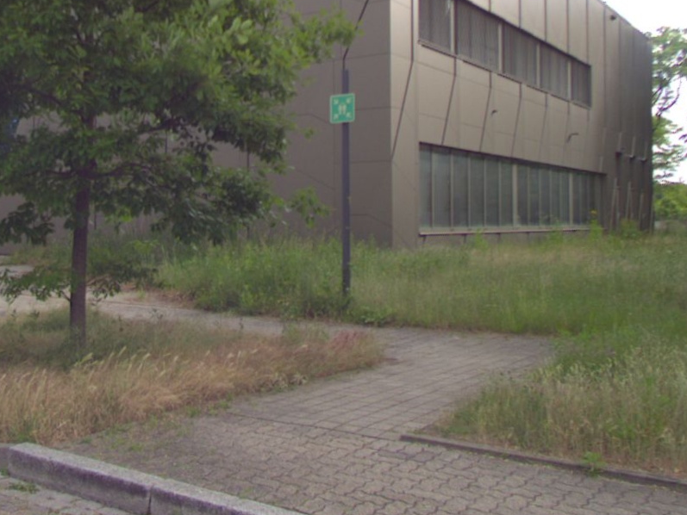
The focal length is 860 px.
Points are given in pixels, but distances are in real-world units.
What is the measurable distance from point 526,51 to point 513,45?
1.77 m

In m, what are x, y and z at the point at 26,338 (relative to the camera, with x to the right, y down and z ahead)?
(-3.62, 0.93, 9.50)

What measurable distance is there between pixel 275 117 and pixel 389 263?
394 inches

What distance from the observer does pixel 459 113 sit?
77.7 feet

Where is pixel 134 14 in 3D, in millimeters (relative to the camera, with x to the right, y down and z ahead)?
(-1964, -2252, 7893)

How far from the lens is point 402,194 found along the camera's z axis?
20567 mm

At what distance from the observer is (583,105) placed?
34720mm

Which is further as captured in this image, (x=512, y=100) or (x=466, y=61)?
(x=512, y=100)

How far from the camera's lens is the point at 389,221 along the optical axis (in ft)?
66.7

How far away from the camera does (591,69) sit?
36.1 metres

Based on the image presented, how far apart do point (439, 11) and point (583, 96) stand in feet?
47.9

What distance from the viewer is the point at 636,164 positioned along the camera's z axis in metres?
43.3

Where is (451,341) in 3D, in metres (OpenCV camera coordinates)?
(1.23, 0.96, 10.93)

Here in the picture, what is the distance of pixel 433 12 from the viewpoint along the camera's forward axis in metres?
22.6

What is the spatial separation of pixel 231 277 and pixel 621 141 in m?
29.5

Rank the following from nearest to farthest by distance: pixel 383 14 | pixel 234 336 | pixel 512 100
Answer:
pixel 234 336 → pixel 383 14 → pixel 512 100

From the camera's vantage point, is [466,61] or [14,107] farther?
[466,61]

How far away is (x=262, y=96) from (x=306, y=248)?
898 cm

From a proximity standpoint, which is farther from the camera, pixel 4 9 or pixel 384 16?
pixel 384 16

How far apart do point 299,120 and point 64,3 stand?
7.51 feet

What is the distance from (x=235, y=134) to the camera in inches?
296

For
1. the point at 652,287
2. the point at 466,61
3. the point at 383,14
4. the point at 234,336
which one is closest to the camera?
the point at 234,336

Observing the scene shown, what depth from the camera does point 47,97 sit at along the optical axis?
32.4 feet
